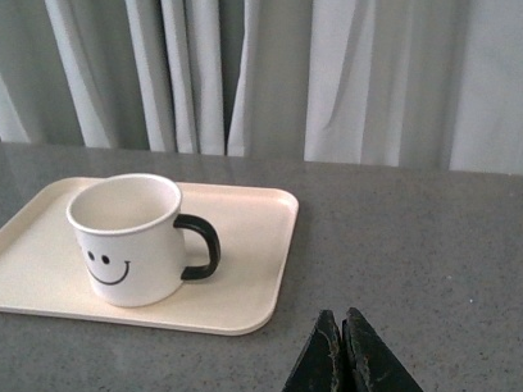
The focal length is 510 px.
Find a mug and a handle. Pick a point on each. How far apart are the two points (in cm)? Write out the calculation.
Mug: pixel (137, 268), depth ≈ 42.1 cm
Handle: pixel (186, 222), depth ≈ 43.1 cm
Difference in the image plane ≈ 5.4 cm
Depth difference = 43.1 − 42.1 = 1.0 cm
Distance = √(difference in the image plane² + depth difference²) = √(5.4² + 1.0²) = 5.5 cm
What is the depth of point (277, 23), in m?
0.606
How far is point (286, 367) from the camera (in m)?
0.395
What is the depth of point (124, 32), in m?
0.658
